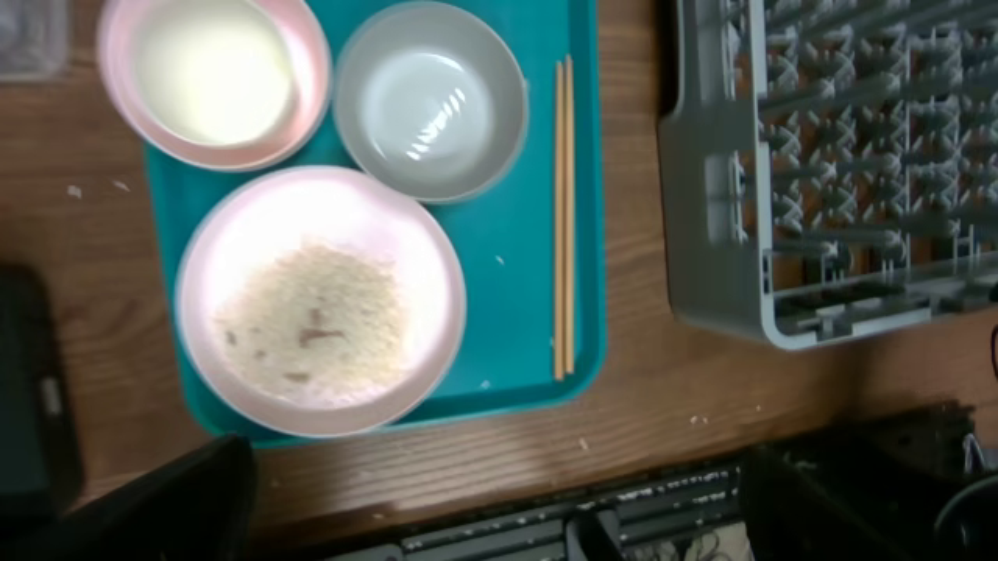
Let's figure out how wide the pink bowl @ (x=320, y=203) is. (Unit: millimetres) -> 187 millimetres
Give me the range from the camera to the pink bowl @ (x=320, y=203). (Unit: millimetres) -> 339 millimetres
